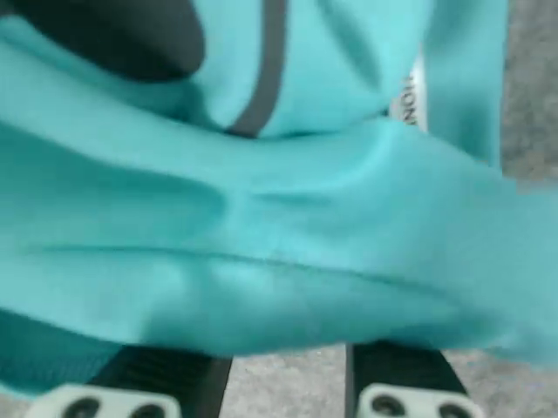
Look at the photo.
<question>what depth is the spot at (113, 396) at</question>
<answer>around 7.2cm</answer>
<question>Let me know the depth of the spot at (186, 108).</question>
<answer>around 9.5cm</answer>
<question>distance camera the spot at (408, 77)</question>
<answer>around 8.9cm</answer>
